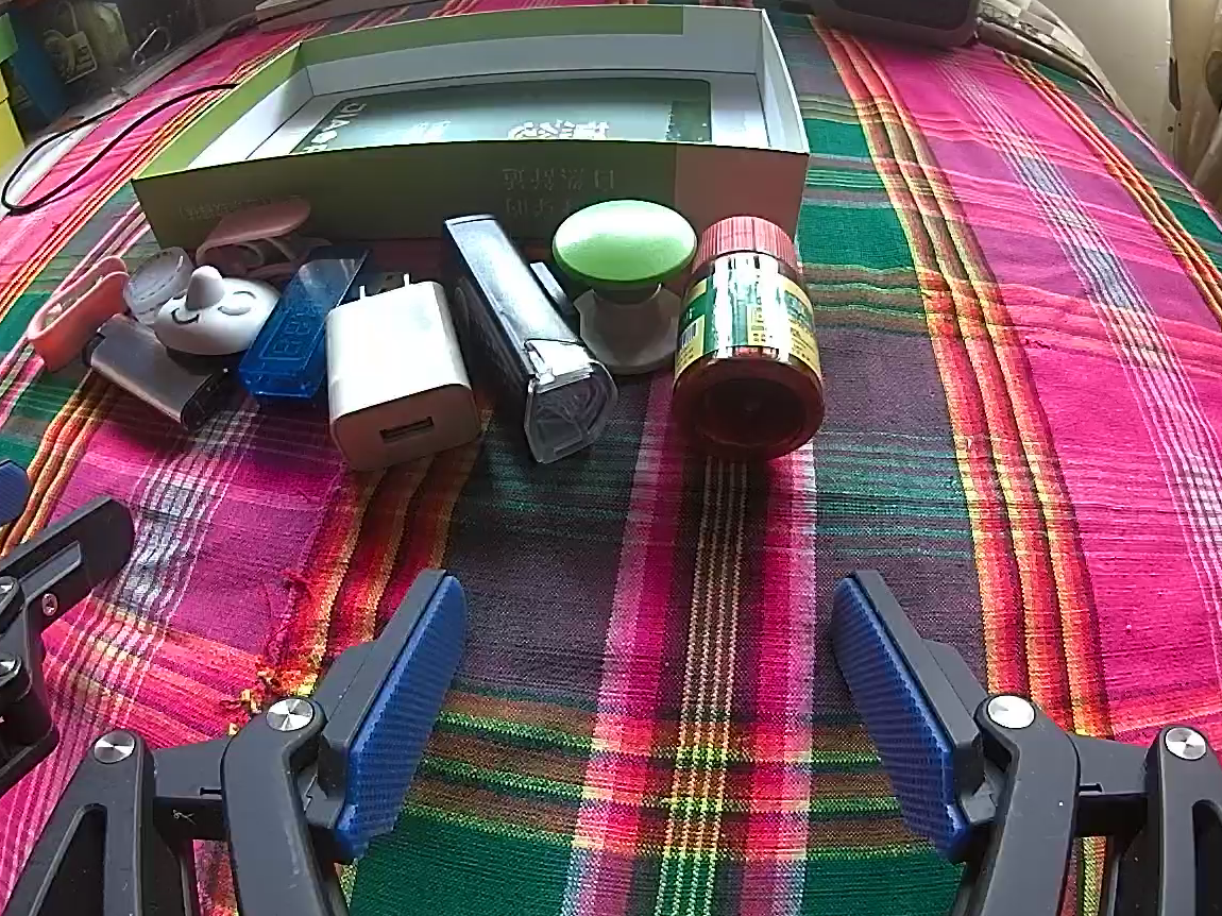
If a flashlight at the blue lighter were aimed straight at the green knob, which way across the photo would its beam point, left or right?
right

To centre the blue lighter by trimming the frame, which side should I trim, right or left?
right

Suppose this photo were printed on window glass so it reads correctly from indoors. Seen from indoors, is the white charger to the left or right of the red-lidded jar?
left

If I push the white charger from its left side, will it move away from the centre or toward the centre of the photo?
toward the centre

